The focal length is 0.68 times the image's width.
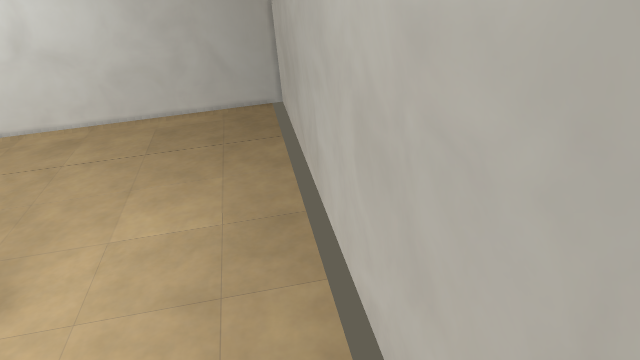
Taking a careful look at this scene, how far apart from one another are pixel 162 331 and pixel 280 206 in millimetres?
747

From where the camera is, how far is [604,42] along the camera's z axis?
0.305 meters

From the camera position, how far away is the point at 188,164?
2379 millimetres

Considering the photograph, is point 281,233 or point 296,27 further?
point 296,27

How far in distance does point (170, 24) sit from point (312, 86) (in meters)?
1.677

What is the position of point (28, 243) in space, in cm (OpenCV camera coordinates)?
(-118.4, 25.8, 179.7)

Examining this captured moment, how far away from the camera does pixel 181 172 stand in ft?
7.528

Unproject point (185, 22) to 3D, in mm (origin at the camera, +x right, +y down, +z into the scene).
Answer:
(-885, -1037, 2911)

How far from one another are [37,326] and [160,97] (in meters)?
2.023

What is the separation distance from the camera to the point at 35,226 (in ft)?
6.279

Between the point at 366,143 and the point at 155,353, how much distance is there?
0.837 metres

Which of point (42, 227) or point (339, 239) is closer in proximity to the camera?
point (339, 239)

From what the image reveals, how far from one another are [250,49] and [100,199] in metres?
1.497

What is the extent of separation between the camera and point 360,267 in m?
1.291

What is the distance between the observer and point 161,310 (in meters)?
1.391

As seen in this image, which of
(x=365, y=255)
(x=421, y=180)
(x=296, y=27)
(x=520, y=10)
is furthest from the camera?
(x=296, y=27)

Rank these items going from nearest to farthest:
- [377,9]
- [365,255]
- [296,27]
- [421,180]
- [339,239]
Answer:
[421,180] < [377,9] < [365,255] < [339,239] < [296,27]

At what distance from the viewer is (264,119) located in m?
2.940

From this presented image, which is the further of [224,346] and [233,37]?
[233,37]

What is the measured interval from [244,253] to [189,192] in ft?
2.006

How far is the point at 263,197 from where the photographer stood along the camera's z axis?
6.534 feet

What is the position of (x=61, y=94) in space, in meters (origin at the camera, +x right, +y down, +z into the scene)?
(-1.733, -0.573, 2.965)

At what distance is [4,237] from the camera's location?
1852 millimetres
